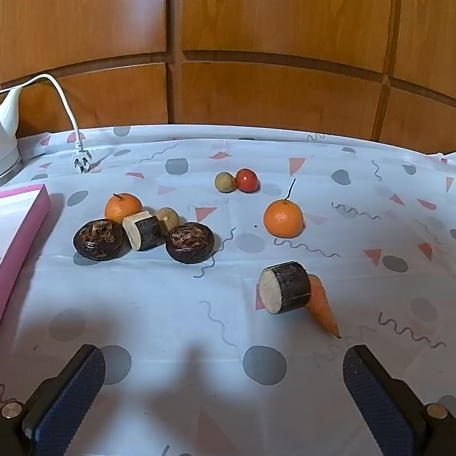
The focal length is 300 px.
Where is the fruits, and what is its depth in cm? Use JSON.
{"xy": [123, 206], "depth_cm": 28.1}
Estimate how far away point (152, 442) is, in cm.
14.6
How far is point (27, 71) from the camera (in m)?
0.39
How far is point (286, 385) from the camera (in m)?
0.18
